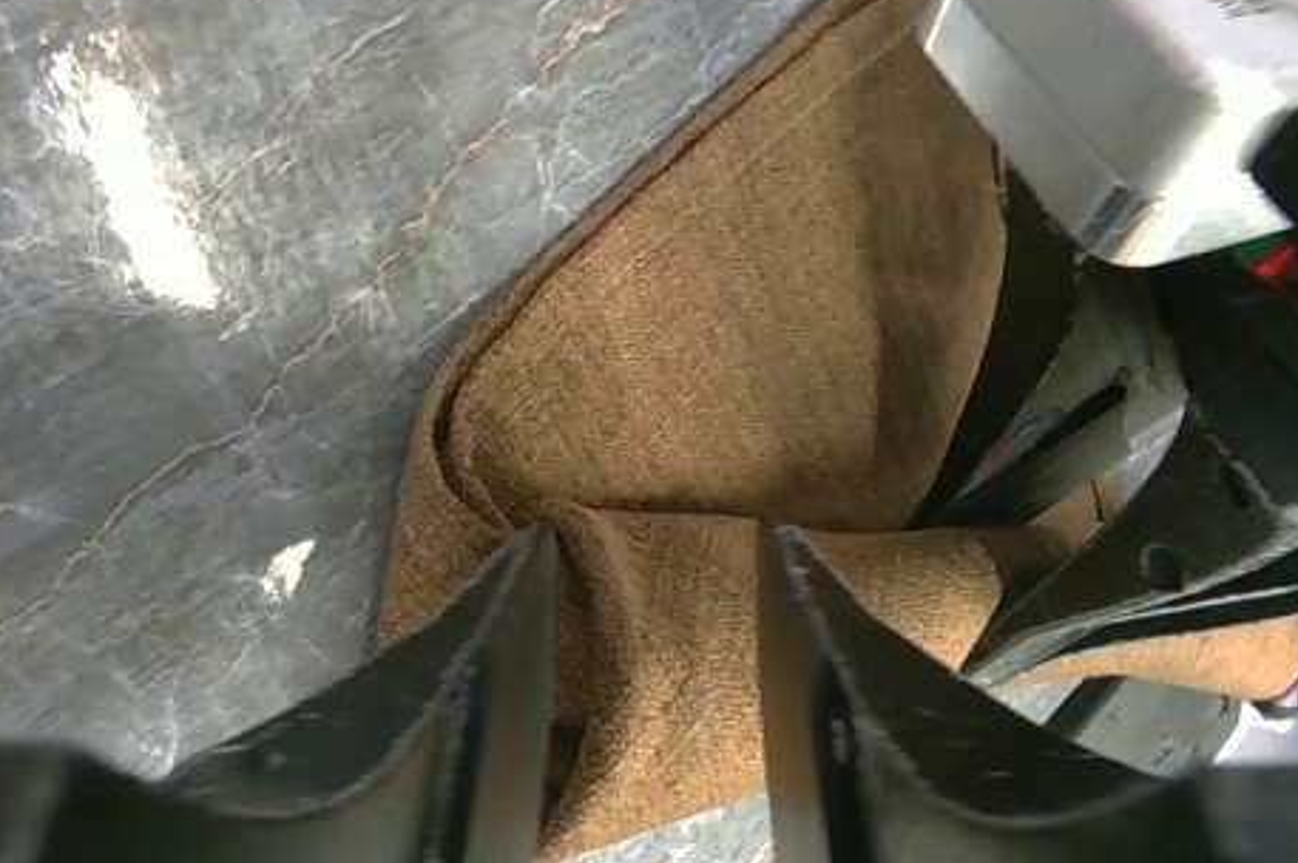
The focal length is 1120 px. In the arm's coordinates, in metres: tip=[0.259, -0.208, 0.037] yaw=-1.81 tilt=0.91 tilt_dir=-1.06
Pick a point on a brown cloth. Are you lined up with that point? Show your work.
Brown cloth: at (748, 347)
Spot straight below the gripper: (518, 493)
Error right in the picture ≈ 0.052 m
Error up in the picture ≈ 0.014 m
Picture right, in the arm's axes = (cos(yaw), sin(yaw)) = (cos(-1.81), sin(-1.81)) = (-0.237, -0.972)
Picture up, in the arm's axes = (-sin(yaw), cos(yaw)) = (0.972, -0.237)
Move = error right * picture right + error up * picture up = 0.052 * (-0.237, -0.972) + 0.014 * (0.972, -0.237) = (0.001, -0.054) m
Target = tip + move = (0.259, -0.208) + (0.001, -0.054) = (0.260, -0.262) m
Distance to move = sqrt(0.001^2 + (-0.054)^2) = 0.054 m
Lined up (within 0.02 m)? 0.054 >= 0.02, so no
